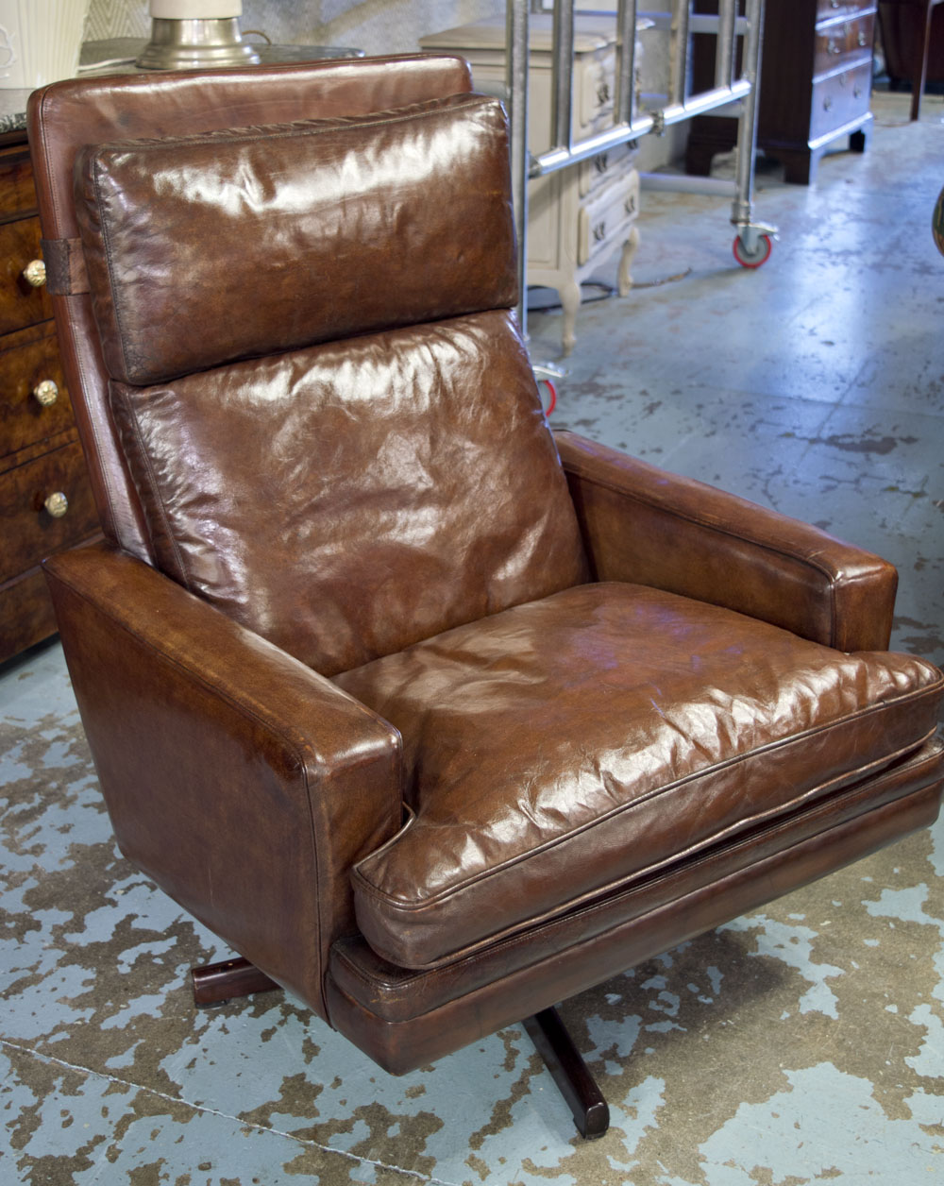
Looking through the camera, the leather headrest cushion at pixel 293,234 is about 7.6 ft away.
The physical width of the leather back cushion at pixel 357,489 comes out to 1.7 ft.
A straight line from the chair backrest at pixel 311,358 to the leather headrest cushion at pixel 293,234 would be 0.5 ft long.
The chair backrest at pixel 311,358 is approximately 1.8 ft in width.
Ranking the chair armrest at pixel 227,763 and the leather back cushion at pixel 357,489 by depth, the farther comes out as the leather back cushion.
